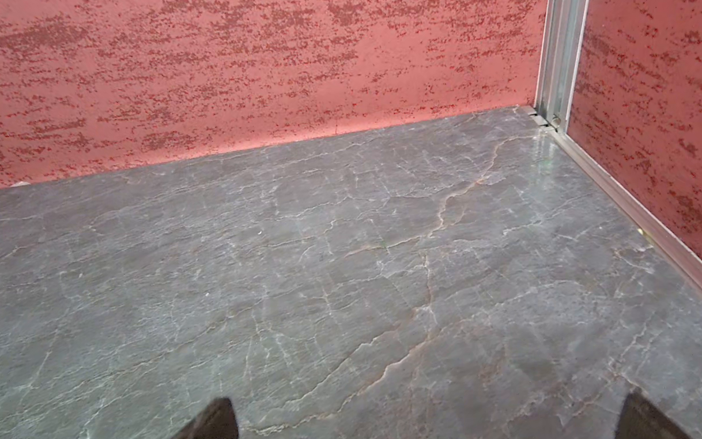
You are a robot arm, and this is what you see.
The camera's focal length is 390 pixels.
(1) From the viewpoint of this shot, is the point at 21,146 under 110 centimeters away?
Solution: yes
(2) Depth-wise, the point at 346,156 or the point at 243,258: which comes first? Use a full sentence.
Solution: Comparing the point at 346,156 and the point at 243,258, the smaller distance from the camera belongs to the point at 243,258.
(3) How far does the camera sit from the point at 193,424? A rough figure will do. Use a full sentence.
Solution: The estimated depth of the point at 193,424 from the camera is 9 centimeters.
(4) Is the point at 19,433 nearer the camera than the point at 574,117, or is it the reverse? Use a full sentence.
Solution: Of the point at 19,433 and the point at 574,117, the one in front from the camera's view is the point at 19,433.
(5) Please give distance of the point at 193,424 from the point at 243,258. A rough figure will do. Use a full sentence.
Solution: The distance from the point at 193,424 to the point at 243,258 is 24 centimeters.
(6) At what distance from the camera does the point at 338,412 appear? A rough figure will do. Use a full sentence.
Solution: The z-distance from the camera to the point at 338,412 is 22 centimeters.
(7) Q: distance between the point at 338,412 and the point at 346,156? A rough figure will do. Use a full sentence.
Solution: The distance separating the point at 338,412 and the point at 346,156 is roughly 25 centimeters.
